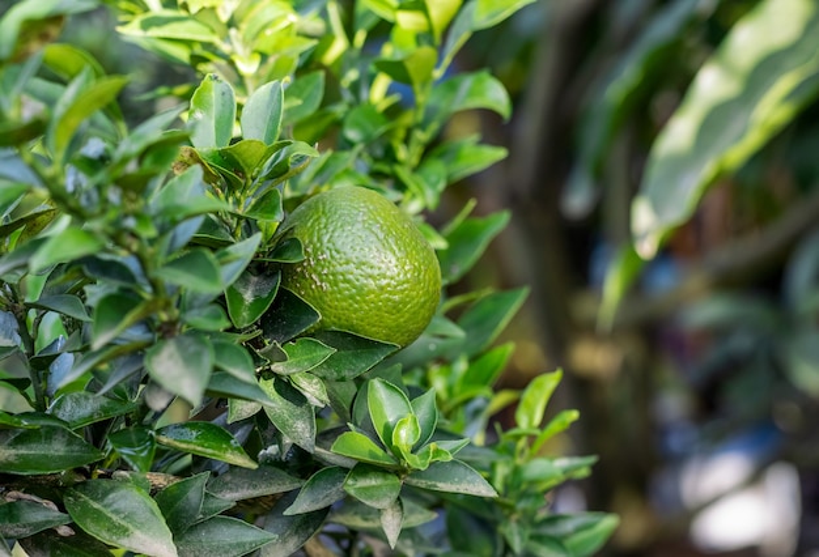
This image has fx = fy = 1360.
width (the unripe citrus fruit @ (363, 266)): 6.4 centimetres
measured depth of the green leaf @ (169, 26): 53.7 centimetres
